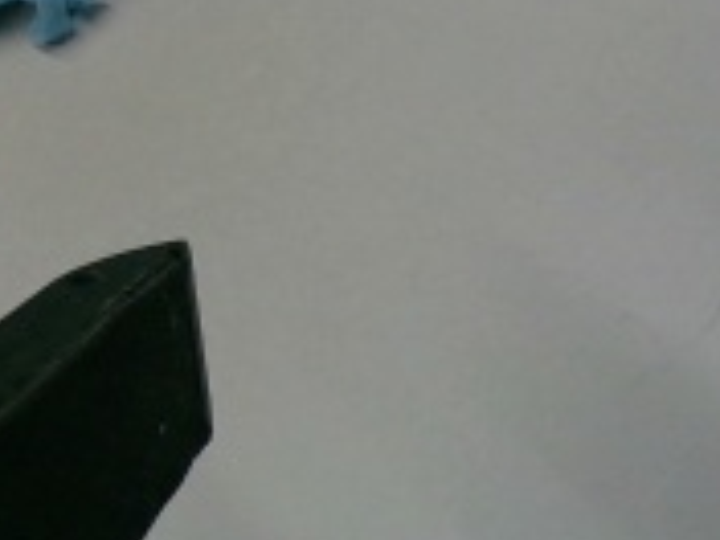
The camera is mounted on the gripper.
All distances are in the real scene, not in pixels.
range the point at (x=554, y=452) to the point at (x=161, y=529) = 7.0 cm.
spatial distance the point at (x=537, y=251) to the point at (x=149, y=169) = 10.3 cm.
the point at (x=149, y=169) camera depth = 22.7 cm.
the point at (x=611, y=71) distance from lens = 19.0 cm.
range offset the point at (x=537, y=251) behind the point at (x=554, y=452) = 2.4 cm.
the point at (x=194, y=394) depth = 9.3 cm.
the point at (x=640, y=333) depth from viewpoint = 15.3 cm.
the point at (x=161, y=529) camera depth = 16.7 cm.
